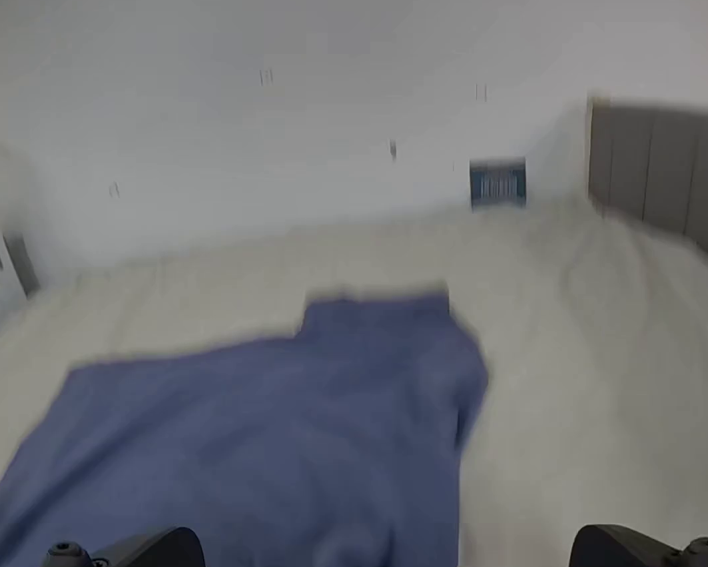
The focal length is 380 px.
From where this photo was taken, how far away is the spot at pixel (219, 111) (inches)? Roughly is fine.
About 42 in from the camera.
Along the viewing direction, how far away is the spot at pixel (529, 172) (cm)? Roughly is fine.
107 cm or so.
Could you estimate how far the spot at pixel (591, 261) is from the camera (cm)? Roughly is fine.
It's about 58 cm away.
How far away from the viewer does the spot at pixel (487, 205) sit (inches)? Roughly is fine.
Its depth is about 44 in.
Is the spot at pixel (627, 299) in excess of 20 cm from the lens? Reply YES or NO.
YES
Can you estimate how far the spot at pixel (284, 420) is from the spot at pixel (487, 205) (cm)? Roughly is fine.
About 97 cm.
